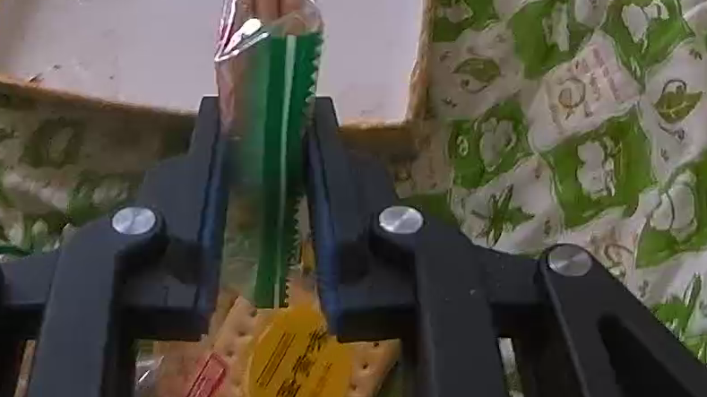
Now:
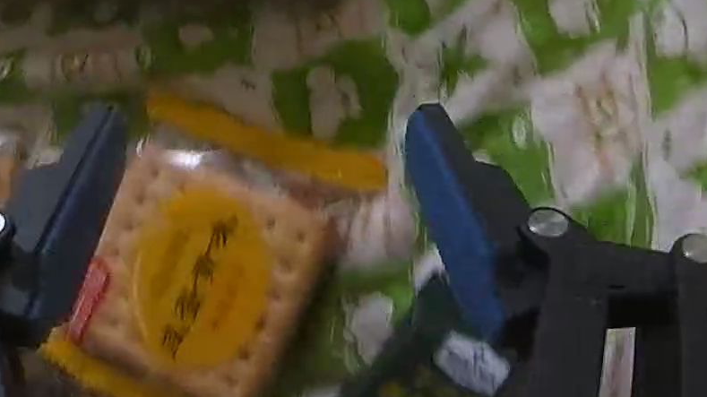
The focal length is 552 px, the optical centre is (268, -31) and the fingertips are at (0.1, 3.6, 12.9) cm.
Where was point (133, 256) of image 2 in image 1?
[245, 355]
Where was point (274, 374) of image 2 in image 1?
out of view
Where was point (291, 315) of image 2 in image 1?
out of view
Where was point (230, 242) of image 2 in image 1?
[323, 346]
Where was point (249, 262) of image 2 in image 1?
[336, 361]
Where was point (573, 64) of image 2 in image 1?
[592, 221]
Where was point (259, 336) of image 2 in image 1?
out of view
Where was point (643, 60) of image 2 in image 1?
[642, 225]
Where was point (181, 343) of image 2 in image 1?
out of view
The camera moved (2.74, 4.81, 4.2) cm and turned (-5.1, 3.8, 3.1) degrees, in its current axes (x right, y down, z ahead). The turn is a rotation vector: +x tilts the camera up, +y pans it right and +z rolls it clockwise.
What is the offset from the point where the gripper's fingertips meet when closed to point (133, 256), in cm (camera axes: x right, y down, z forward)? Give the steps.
Same point in image 1: (245, 355)
Lens distortion: too large to triangulate
Estimated depth ≈ 14.7 cm
Right of the camera ≈ -4.1 cm
Down from the camera ≈ 8.7 cm
From the fingertips = (right, down, depth) - fingertips = (-4.1, 8.7, 14.7) - (0.1, 3.6, 12.9) = (-4.2, 5.1, 1.8) cm
Would the fingertips close on that exact spot? no
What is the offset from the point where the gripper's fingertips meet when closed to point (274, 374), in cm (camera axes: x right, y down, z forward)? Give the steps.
Same point in image 1: out of view, so can't triangulate
Estimated depth ≈ 12.8 cm
Right of the camera ≈ 0.2 cm
Down from the camera ≈ 11.7 cm
From the fingertips = (right, down, depth) - fingertips = (0.2, 11.7, 12.8) - (0.1, 3.6, 12.9) = (0.1, 8.1, -0.1) cm
Would the fingertips close on that exact spot? no
